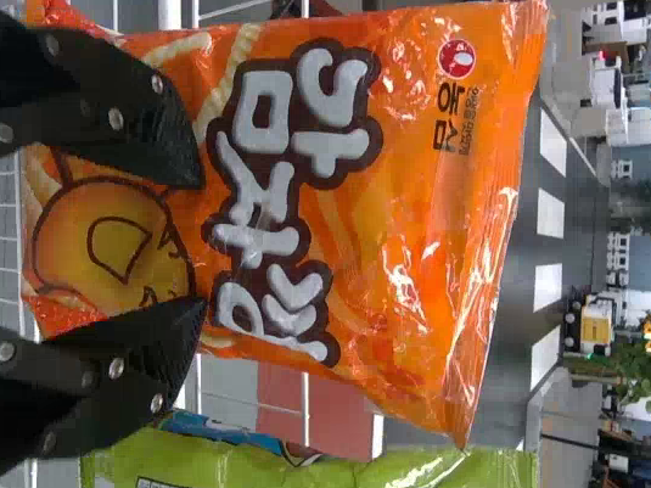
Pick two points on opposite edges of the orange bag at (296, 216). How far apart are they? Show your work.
True size ≈ 19.8 cm
Edges: (26, 216), (514, 217)
Size in pixels = √((514 - 26)² + (217 - 216)²) = 488 px
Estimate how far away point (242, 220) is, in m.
0.178
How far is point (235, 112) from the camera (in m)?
0.177
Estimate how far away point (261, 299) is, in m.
0.178
